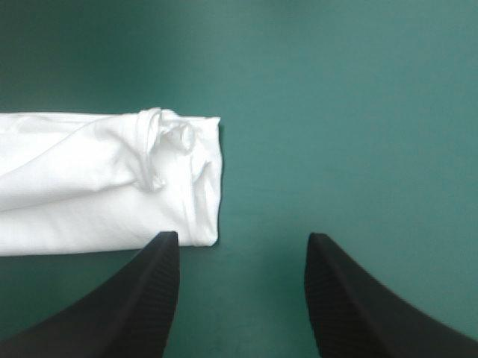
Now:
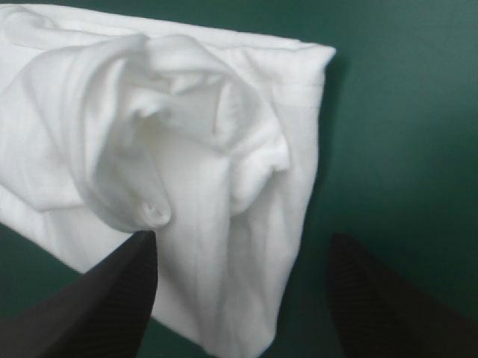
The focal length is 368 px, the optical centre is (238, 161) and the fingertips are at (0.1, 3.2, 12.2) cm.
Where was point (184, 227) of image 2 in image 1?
[173, 187]
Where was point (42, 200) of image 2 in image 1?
[104, 181]
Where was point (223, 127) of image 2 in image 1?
[185, 144]
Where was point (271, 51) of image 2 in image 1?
[195, 121]
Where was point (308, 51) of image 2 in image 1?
[209, 119]
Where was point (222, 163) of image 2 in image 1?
[187, 158]
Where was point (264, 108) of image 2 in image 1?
[197, 140]
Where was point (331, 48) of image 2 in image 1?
[218, 117]
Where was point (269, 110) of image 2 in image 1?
[198, 141]
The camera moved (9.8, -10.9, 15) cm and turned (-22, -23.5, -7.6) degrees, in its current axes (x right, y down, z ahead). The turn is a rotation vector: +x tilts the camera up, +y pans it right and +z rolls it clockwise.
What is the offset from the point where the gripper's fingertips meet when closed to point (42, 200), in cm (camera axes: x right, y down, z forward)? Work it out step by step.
Match in image 1: (104, 181)
Lens distortion: small
Without the rotation = (104, 181) rotated by (22, 23.5, 7.6) degrees = (267, 28)
Shift in x = 267 - 42 = 225 px
Pixels from centre = 267 - 238 = 29 px
Depth = (focal length × move right - pixels from centre × move ahead) / shift = (368 × 9.8 - 29 × 15) / 225 = (3606.4 - 435) / 225 = 3171.4 / 225 = 14.1 cm
Right of the camera = (x - centre x) × depth / focal length = (42 - 238) × 14.1 / 368 = -7.5 cm
Down from the camera = (y - centre y) × depth / focal length = (200 - 161) × 14.1 / 368 = 1.5 cm
Offset = (right, down, depth) - fingertips = (-7.5, 1.5, 14.1) - (0.1, 3.2, 12.2) = (-7.6, -1.7, 1.9) cm
Between the fingers? no
